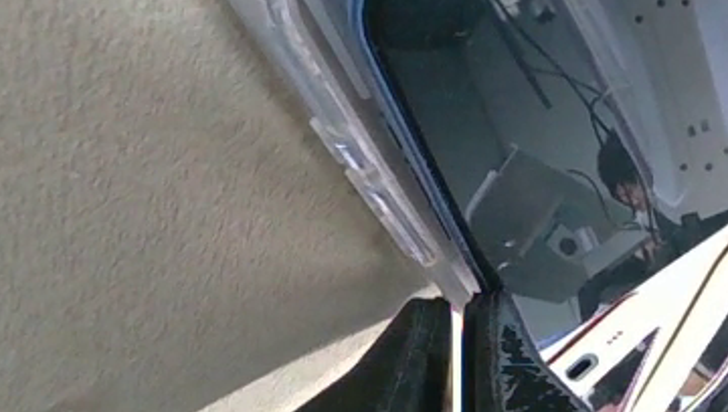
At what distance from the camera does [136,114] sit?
87 millimetres

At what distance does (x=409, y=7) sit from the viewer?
0.090m

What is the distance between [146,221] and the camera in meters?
0.098

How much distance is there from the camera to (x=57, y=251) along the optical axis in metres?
0.093

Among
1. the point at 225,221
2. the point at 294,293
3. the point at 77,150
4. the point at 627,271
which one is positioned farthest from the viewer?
the point at 627,271

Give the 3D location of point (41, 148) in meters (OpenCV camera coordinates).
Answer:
(-0.028, -0.005, 0.083)

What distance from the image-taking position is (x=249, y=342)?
0.128 meters

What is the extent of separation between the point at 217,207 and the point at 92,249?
1.4 centimetres

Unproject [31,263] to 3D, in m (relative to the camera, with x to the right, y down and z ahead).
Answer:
(-0.032, 0.006, 0.092)

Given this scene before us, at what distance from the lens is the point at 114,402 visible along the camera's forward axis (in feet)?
0.386

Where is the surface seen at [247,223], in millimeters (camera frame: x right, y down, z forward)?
(-14, 2, 110)

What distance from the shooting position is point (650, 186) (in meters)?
0.144

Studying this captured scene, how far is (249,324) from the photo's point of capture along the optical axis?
0.410 ft

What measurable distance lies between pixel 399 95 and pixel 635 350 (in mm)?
196

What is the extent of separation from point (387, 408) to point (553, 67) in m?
0.047

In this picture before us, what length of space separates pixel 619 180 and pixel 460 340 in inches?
1.43

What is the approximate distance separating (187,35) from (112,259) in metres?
0.028

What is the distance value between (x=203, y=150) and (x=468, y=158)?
0.034 m

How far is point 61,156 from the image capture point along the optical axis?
8.5 centimetres

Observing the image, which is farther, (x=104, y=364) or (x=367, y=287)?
(x=367, y=287)

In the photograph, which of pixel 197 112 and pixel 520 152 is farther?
pixel 520 152

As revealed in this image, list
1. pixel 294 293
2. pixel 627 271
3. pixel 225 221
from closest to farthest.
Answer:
pixel 225 221, pixel 294 293, pixel 627 271

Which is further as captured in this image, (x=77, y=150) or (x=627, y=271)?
(x=627, y=271)
